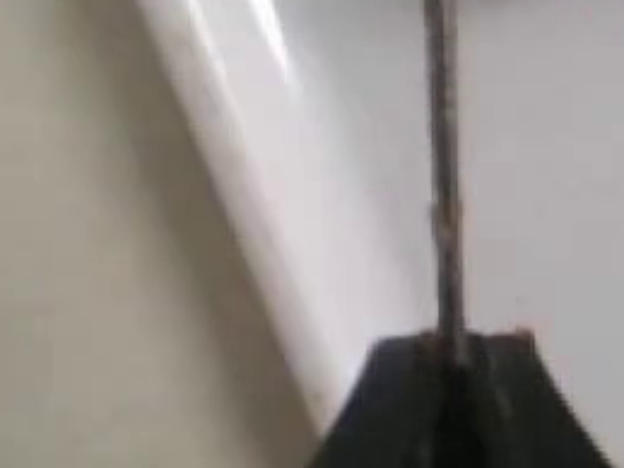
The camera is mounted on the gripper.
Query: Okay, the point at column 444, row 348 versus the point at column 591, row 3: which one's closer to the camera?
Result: the point at column 444, row 348
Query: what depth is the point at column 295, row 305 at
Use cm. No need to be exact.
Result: 18 centimeters
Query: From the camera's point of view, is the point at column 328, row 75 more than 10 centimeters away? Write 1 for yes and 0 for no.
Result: 1
